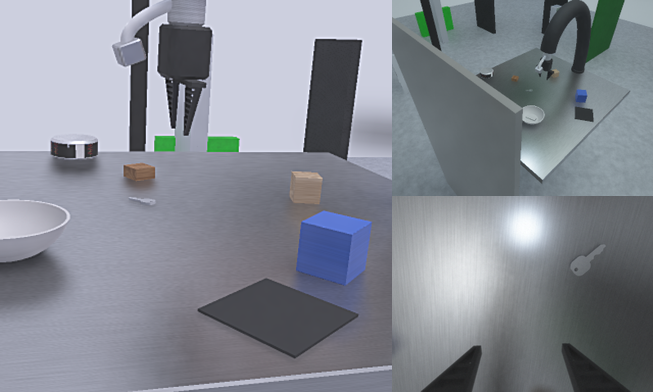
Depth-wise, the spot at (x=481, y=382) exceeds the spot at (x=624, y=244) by 55 mm.
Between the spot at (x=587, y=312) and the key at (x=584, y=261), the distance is 61 mm.
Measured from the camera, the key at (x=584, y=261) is 187 mm away.
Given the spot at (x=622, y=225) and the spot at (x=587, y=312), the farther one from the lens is the spot at (x=587, y=312).
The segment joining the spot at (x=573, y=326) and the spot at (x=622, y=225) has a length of 118 mm.
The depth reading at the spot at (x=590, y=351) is 233 mm.
